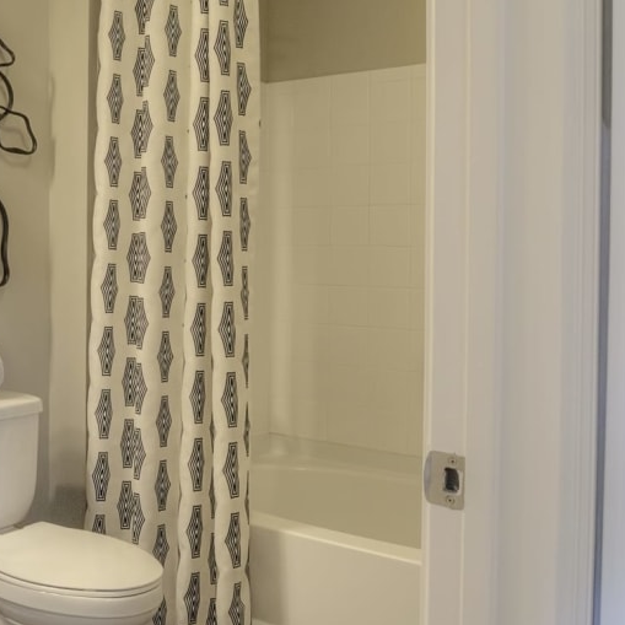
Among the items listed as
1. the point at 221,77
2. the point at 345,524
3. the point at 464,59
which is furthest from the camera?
the point at 345,524

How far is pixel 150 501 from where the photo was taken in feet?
8.28

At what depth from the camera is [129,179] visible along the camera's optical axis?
98.2 inches

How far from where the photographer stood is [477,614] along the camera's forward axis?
0.91m

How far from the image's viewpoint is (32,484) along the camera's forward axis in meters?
2.39

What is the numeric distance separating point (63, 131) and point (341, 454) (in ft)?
4.93

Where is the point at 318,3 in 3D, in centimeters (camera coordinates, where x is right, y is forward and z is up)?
(2, 324, 114)

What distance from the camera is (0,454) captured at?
2262 mm

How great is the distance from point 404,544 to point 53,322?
4.26ft

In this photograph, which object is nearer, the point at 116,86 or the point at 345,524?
the point at 116,86

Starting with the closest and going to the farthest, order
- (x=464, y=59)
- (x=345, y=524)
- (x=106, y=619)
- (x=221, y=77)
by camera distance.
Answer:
(x=464, y=59)
(x=106, y=619)
(x=221, y=77)
(x=345, y=524)

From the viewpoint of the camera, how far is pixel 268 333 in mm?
3445

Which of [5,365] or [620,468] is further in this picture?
[5,365]

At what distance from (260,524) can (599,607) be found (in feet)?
5.42

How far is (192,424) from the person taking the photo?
2430 mm

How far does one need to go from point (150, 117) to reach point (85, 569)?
1.19m

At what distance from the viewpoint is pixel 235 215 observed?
2.41 m

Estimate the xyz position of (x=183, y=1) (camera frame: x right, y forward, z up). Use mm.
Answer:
(-361, 2436, 877)

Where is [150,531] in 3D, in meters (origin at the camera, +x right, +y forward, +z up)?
(-0.46, 2.53, -0.61)

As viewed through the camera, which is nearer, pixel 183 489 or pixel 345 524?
pixel 183 489

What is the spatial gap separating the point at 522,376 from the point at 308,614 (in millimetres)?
1745

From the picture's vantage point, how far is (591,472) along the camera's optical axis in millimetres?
923

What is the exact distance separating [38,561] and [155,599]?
28 centimetres
